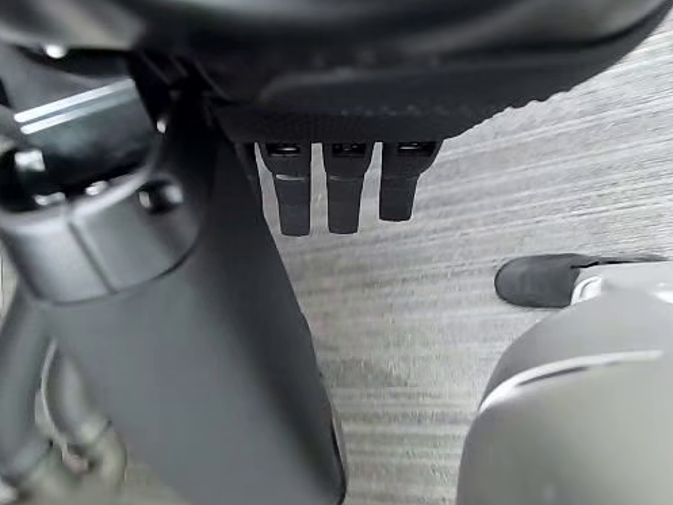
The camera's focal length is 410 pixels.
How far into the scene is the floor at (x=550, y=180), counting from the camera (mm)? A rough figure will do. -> 547
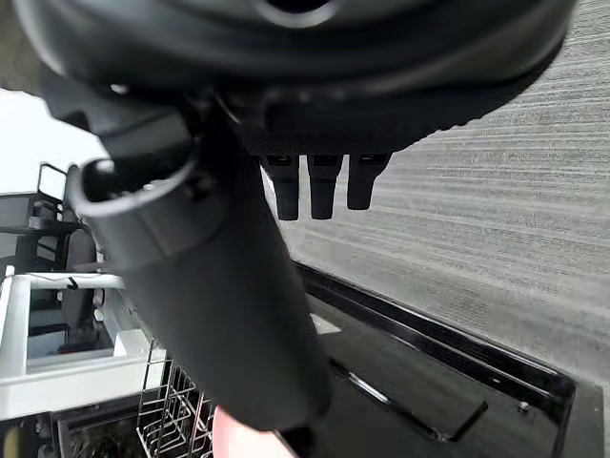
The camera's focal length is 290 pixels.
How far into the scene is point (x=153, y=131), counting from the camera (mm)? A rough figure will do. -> 48
